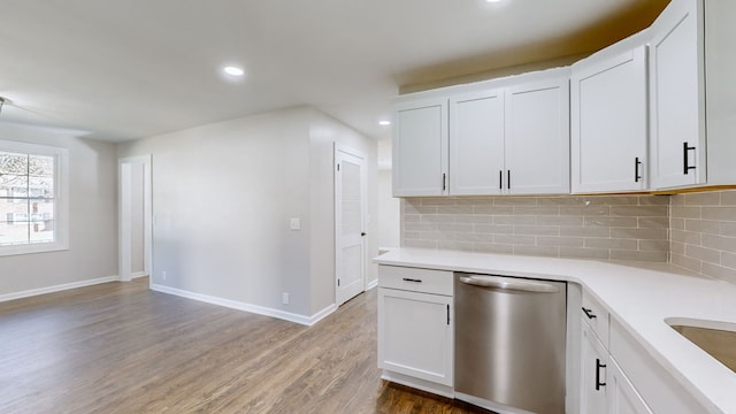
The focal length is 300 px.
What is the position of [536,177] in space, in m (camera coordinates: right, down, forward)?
(1.17, -0.20, 2.09)

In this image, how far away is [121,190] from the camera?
5301 millimetres

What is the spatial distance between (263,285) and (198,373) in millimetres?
1332

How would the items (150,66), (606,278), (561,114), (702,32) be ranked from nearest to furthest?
1. (702,32)
2. (606,278)
3. (561,114)
4. (150,66)

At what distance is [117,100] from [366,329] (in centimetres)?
362

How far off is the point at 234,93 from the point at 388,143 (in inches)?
113

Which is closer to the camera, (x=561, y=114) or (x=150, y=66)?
(x=561, y=114)

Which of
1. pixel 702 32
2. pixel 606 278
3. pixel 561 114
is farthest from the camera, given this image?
pixel 561 114

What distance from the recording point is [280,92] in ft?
9.78

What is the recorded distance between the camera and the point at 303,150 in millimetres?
3385

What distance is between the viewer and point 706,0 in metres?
1.19

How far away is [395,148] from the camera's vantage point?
2547 mm

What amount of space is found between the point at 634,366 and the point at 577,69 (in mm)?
1754

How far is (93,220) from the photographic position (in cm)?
511

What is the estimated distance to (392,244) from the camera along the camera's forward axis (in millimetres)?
8312

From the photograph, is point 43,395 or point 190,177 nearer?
point 43,395

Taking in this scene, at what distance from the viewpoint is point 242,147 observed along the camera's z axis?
3809 mm

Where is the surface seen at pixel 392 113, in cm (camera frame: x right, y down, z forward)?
(21, -80, 256)

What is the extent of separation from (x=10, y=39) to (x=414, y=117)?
2.86 meters

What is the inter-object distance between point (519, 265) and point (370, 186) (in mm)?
3083

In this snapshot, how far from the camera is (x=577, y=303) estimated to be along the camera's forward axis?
1.64 meters

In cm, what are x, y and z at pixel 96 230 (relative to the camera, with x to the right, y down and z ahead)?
(-464, 40, 513)

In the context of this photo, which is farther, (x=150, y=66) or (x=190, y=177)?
(x=190, y=177)
